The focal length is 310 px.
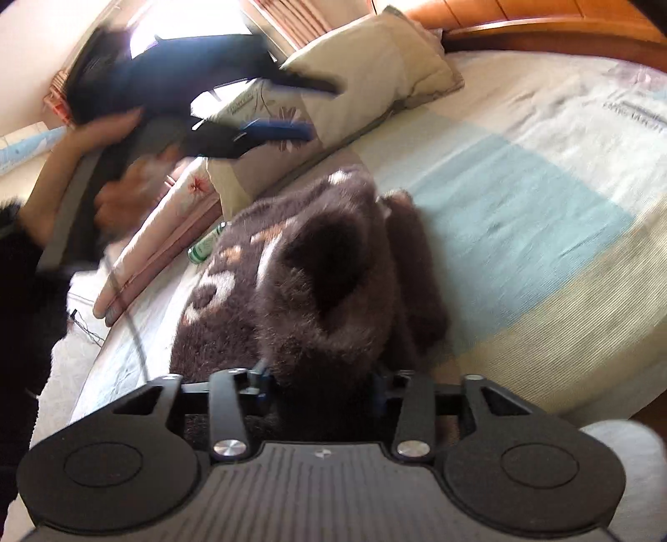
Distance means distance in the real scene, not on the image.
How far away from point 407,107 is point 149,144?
0.565 m

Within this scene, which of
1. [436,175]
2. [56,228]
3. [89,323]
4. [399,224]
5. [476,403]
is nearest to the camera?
[476,403]

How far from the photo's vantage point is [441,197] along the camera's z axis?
300 millimetres

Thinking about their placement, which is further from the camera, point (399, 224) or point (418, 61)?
point (418, 61)

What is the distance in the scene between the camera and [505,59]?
1.459ft

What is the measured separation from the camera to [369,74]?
537mm

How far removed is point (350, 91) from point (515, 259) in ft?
1.756

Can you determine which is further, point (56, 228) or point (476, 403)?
point (56, 228)

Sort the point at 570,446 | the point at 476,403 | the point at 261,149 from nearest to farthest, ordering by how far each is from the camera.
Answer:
the point at 570,446 → the point at 476,403 → the point at 261,149

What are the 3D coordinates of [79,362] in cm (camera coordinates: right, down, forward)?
(-168.3, 53.9, 163.7)

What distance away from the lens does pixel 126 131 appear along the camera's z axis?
0.481 ft

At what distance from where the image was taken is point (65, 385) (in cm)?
146.7

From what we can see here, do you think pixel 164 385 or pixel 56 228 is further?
pixel 56 228

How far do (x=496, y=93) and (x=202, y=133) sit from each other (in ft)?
1.452

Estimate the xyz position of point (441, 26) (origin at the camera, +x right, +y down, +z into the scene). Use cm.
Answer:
(37.9, -82.8, 69.7)

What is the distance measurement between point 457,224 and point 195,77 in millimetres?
236

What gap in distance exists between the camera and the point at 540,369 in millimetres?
141

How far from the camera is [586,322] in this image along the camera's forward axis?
132mm

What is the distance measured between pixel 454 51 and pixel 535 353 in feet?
3.259

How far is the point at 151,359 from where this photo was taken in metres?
0.574

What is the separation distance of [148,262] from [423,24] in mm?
1405

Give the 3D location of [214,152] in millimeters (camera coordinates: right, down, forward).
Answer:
(-89, -108, 230)

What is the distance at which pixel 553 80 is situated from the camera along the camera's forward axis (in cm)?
29.5
